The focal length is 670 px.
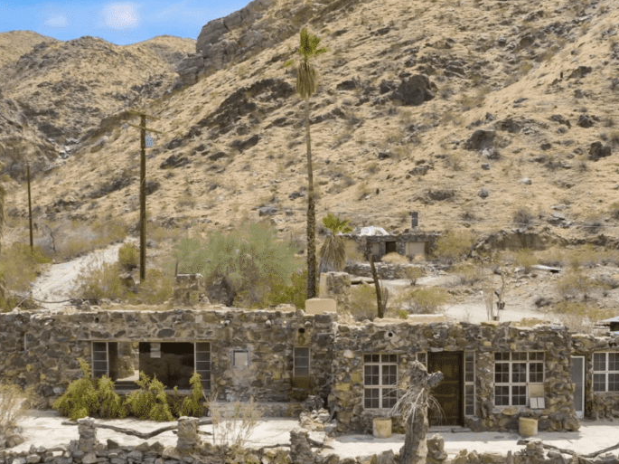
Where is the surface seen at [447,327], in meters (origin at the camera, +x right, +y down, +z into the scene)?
(3.38, 2.34, 16.02)

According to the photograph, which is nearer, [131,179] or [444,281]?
[444,281]

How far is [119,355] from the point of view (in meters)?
18.9

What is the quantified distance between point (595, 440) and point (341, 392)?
19.9 feet

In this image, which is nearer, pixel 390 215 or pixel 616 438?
pixel 616 438

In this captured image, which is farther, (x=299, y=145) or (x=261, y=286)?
(x=299, y=145)

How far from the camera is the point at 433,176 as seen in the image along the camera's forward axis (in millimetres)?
46633

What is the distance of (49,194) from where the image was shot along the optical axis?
2599 inches

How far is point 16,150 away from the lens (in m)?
76.4

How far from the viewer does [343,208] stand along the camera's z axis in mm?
45441

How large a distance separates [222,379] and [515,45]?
5571 cm

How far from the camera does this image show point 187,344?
64.3ft

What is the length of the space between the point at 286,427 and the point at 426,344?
3942mm

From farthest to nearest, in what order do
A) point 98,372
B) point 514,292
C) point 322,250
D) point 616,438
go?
1. point 514,292
2. point 322,250
3. point 98,372
4. point 616,438

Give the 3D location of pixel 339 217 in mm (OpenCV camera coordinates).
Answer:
(1988, -881, 43823)

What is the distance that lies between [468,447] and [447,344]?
2.61 meters

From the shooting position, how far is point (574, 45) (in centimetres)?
5901

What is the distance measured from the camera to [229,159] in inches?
2342

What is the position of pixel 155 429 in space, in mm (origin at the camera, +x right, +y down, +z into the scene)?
(-3524, 4538, 15238)

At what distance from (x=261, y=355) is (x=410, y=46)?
54.3 m

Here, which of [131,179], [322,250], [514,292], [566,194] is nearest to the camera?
[322,250]

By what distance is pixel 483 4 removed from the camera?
71473 millimetres

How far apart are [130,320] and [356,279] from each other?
731 inches
